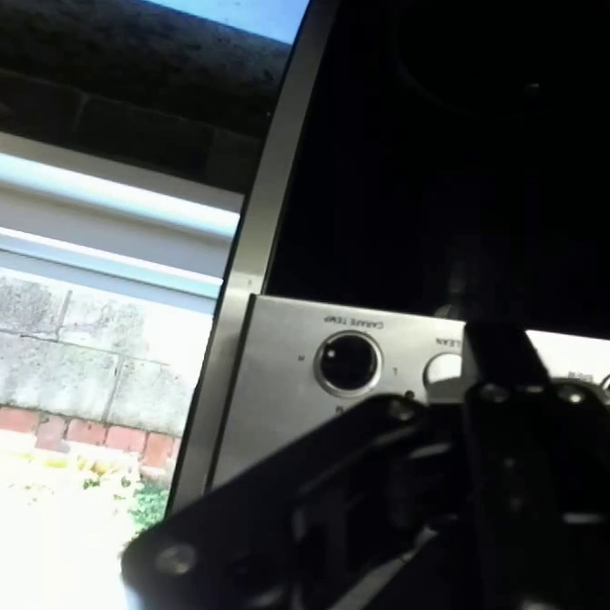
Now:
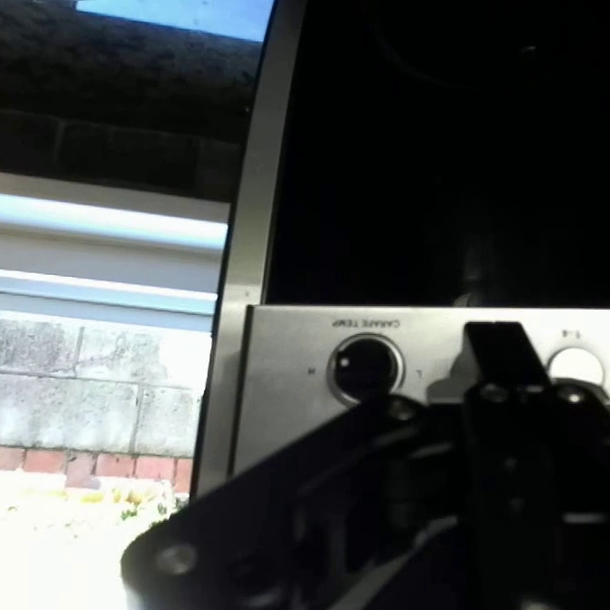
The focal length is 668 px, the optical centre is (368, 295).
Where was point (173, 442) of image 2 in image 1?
[147, 416]
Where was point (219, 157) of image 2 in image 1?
[231, 148]
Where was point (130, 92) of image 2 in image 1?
[154, 76]
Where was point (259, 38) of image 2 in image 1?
[285, 43]
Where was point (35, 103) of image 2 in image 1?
[62, 75]
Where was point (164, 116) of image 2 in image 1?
[183, 102]
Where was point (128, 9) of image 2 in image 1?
[164, 0]
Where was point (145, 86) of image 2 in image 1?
[169, 72]
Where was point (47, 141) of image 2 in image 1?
[68, 112]
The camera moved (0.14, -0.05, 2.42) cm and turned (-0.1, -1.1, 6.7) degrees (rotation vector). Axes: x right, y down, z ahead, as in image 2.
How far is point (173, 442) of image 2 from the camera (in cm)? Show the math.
In image 1: (147, 416)
Lens distortion: small
Without the rotation = (147, 416) rotated by (0.1, 1.1, -6.7) degrees = (177, 438)
Shift in x = 177 - 173 = 4 px, too small to triangulate
Estimated depth ≈ 54.4 cm
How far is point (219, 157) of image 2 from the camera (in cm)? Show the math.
In image 1: (231, 148)
Lens distortion: small
Without the rotation = (231, 148) rotated by (0.1, 1.1, -6.7) degrees = (228, 164)
Shift in x = 228 - 219 = 9 px, too small to triangulate
Estimated depth ≈ 50.6 cm
